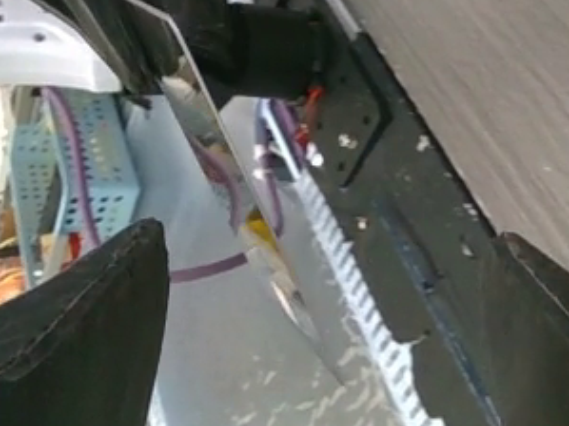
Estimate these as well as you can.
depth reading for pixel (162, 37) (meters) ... 0.18
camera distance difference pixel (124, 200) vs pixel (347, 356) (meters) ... 0.37
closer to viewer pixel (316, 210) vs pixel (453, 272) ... pixel (453, 272)
